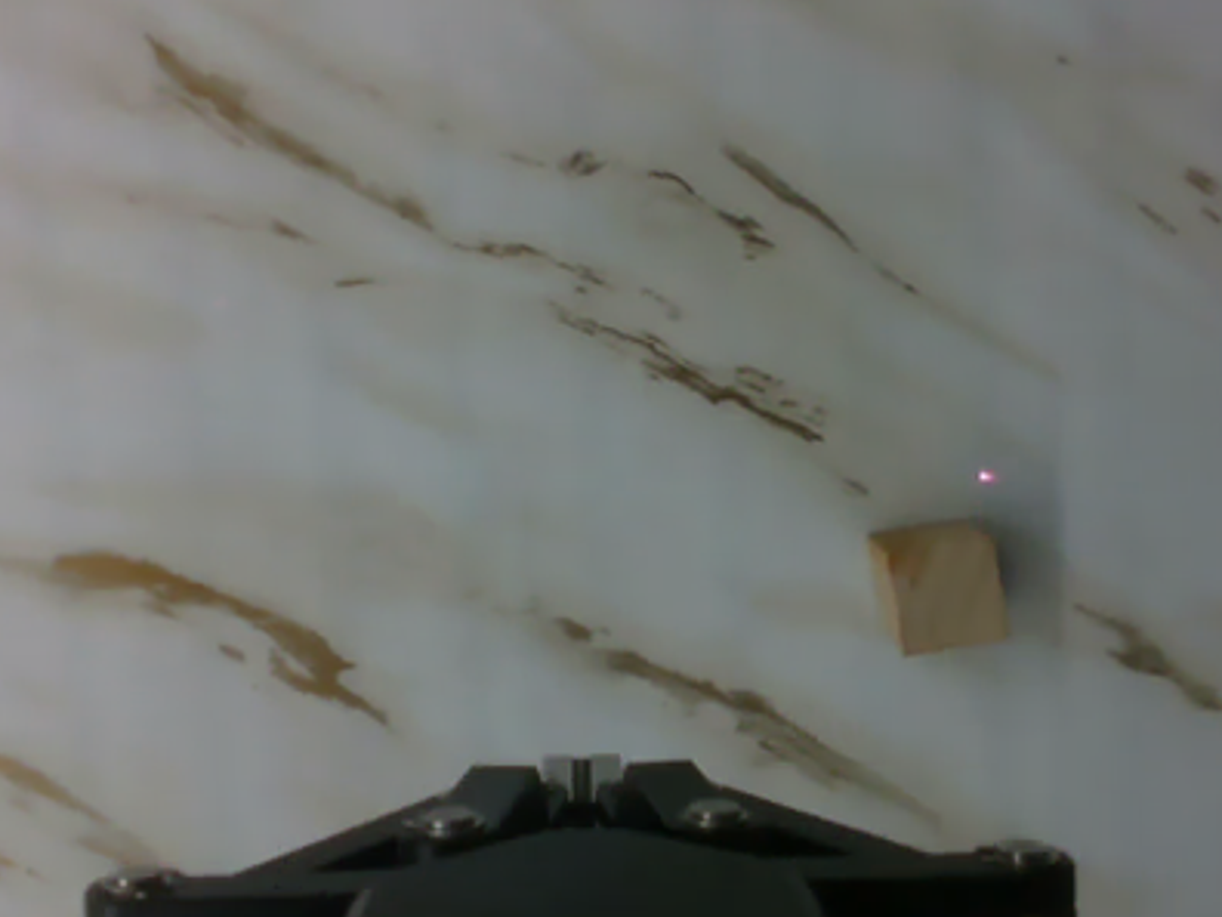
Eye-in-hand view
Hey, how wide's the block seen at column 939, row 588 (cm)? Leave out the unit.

3.5

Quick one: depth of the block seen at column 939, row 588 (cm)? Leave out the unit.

39.6

